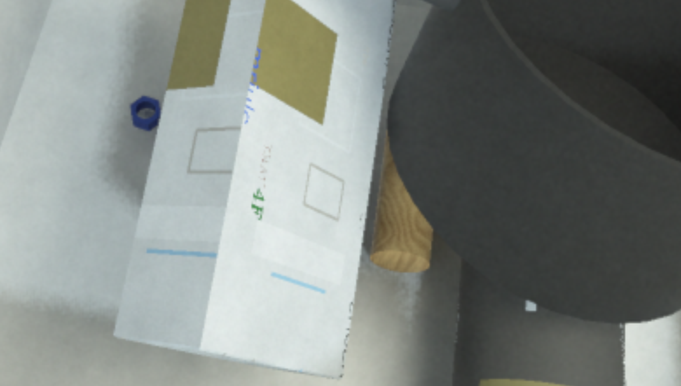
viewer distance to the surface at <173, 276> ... 0.312 m
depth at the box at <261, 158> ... 0.323 m
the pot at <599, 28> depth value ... 0.455 m
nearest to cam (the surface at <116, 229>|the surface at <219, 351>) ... The surface at <219, 351>
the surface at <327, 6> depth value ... 0.359 m
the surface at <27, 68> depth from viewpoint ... 0.483 m
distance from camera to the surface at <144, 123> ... 0.471 m
